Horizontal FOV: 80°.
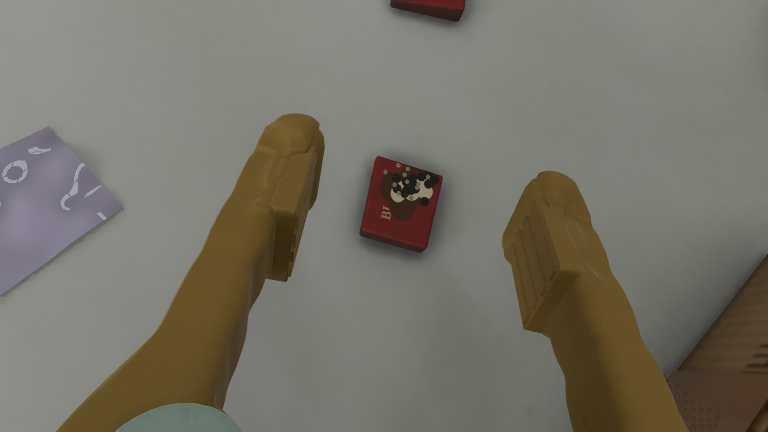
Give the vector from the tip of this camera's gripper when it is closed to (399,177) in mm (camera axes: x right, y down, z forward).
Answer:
(-3, -10, 78)

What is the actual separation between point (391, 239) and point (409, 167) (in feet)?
0.12

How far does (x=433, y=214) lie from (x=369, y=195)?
0.100 feet

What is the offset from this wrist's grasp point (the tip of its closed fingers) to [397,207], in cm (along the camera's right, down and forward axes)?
(-0.4, 0.4, 7.2)

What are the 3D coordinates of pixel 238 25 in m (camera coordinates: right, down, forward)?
(-0.072, -0.095, 0.230)

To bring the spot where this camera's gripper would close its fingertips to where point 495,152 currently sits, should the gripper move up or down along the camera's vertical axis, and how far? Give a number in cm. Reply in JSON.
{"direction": "up", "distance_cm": 2.5}

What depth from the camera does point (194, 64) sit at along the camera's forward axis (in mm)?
219

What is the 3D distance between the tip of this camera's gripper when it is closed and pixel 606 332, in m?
0.06

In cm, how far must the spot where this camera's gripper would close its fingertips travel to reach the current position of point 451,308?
9.0

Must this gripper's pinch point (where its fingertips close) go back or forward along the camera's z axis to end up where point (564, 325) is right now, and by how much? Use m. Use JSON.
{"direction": "back", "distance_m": 0.033}

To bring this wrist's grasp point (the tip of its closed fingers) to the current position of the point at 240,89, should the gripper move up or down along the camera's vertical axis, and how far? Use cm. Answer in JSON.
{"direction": "up", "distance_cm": 5.3}

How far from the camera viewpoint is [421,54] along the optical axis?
0.803 ft

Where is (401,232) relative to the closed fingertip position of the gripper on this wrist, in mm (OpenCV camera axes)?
(-2, 15, 68)

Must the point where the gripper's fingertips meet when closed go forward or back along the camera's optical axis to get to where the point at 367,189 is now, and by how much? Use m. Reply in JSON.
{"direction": "forward", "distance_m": 0.082}

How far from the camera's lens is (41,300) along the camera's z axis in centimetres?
17.9

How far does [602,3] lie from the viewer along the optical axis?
0.28 meters

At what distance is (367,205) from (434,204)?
0.03 meters

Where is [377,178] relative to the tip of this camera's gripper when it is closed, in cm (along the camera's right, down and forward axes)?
(-1.3, -1.0, 7.5)

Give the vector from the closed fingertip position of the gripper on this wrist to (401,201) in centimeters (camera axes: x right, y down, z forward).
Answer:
(-0.2, 0.1, 7.4)

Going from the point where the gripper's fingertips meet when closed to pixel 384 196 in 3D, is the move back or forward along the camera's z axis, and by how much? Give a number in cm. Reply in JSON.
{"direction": "forward", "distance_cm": 7.3}
